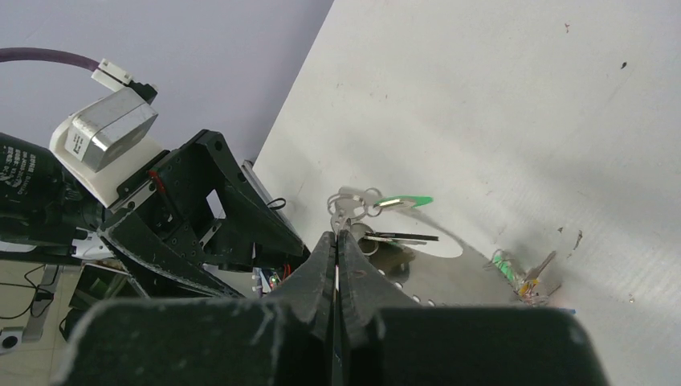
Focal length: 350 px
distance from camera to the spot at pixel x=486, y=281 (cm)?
I'd estimate 34.8 centimetres.
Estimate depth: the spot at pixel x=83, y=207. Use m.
The depth is 0.268 metres.
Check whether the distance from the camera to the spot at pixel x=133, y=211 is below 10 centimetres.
Nope.
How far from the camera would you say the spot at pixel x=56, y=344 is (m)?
Somewhere near 2.458 metres.
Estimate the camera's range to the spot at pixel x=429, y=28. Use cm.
The spot at pixel x=429, y=28 sits about 48.8 centimetres away.
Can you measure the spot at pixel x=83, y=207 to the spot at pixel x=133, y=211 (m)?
About 0.087 metres apart.
